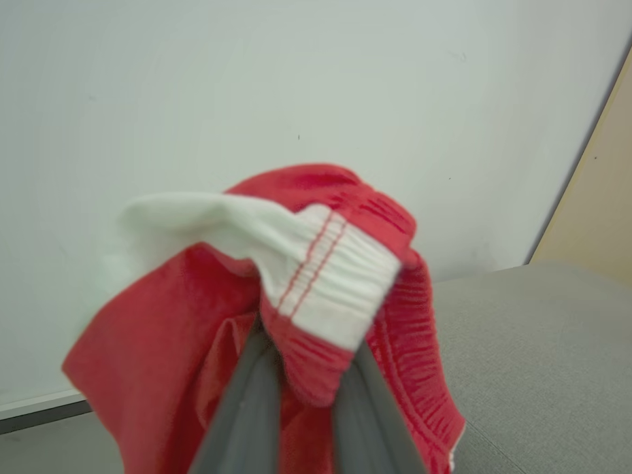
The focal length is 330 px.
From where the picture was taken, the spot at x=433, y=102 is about 86.0 centimetres away.
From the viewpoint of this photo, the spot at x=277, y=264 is 7.4 centimetres away.
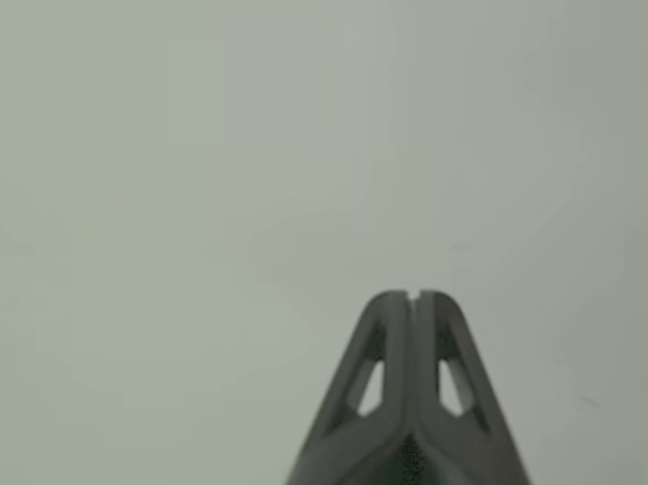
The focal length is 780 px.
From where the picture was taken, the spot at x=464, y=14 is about 64.5 centimetres away.
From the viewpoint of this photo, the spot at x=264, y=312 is 81.5 centimetres away.
